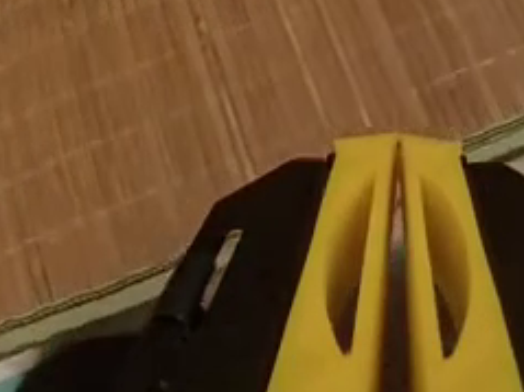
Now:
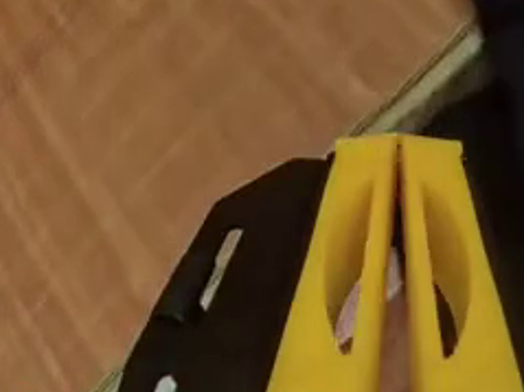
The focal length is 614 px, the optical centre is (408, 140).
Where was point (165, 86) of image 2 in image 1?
[62, 91]
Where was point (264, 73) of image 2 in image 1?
[165, 127]
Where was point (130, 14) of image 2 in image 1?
out of view
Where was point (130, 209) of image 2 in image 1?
out of view
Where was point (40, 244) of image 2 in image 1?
out of view
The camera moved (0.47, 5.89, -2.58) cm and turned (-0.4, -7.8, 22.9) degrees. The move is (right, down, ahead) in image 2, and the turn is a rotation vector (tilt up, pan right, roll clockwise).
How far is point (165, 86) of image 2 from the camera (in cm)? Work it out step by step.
Match in image 1: (62, 91)
Lens distortion: too large to triangulate
Depth by eye ~ 29.7 cm
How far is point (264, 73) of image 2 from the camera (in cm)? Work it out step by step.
Match in image 1: (165, 127)
Lens distortion: too large to triangulate
Depth by eye ~ 28.9 cm
